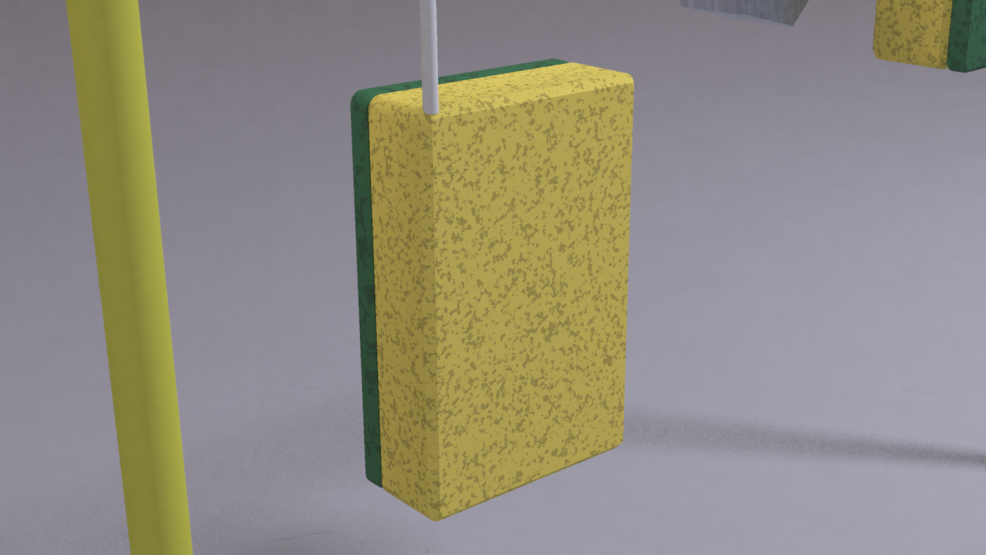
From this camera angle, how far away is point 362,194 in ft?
0.990

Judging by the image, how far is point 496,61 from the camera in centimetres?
167.1

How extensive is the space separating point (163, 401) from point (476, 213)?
8.2 cm

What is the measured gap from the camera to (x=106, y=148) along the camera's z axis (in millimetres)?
230

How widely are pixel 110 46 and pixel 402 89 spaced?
8.8 cm

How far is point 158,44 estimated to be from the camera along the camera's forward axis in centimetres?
181.1

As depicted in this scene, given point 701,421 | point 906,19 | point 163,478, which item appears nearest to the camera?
point 163,478

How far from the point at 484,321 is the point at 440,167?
4.0 centimetres

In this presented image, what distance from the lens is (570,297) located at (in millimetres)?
319

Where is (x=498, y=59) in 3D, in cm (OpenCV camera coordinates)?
(0.7, -27.3, 168.4)

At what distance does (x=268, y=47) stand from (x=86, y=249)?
0.840m

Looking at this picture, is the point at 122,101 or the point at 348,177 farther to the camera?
the point at 348,177

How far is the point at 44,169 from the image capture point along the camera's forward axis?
1208 mm

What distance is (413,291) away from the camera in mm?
294

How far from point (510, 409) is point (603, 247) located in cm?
4.5

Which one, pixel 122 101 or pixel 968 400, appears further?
pixel 968 400

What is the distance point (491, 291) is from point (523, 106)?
4.2 cm

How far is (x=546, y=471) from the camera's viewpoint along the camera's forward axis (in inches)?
12.98

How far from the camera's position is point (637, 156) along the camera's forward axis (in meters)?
1.230

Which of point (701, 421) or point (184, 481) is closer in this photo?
point (184, 481)

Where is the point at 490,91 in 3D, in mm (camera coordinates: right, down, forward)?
(-1, -41, 295)

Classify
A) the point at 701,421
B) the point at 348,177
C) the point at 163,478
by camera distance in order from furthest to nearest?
the point at 348,177
the point at 701,421
the point at 163,478

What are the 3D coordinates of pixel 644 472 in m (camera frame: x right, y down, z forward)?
(0.074, 0.095, 0.658)
